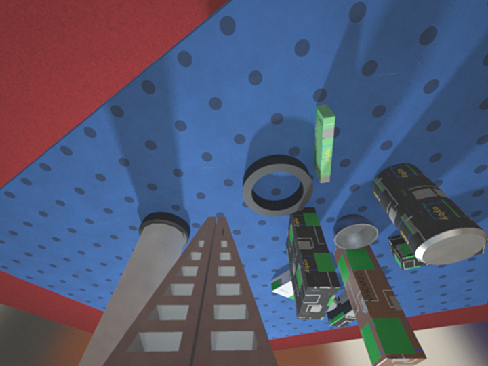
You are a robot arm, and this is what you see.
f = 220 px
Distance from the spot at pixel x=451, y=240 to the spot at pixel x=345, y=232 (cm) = 18.3
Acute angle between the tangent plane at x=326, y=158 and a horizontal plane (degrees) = 0
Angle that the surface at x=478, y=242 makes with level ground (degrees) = 0
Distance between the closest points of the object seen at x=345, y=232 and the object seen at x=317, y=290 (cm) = 3.5
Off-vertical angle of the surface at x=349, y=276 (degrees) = 0
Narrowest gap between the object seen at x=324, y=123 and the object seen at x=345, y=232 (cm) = 11.0
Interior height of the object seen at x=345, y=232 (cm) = 2.6
